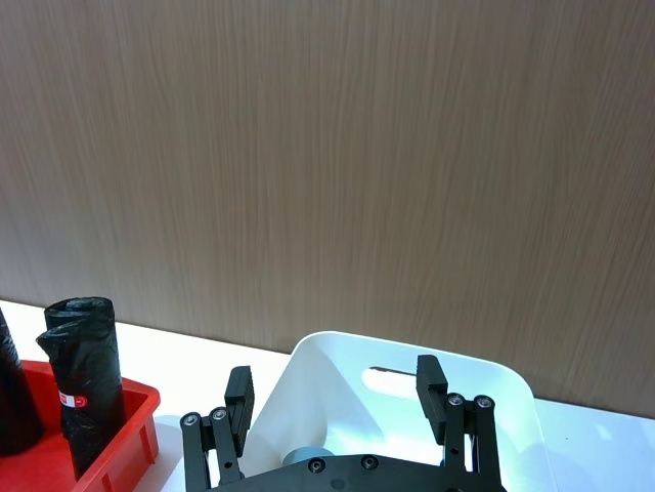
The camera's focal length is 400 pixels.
Depth to the point at (600, 263), please. 380mm
distance camera the white box seen at (338, 343) 373mm
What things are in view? There is a red bin with black rolls, a white bin with a pale blue object in it, a black gripper, a white surface and a brown panel.
Report the depth value at the point at (610, 454). 400mm
Give me the depth of the point at (395, 96). 362mm
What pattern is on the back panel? Fine wood grain lines
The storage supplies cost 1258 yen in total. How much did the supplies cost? The storage supplies cost 1258 yen.
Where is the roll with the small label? The black roll with the small label is in the red bin at the left.
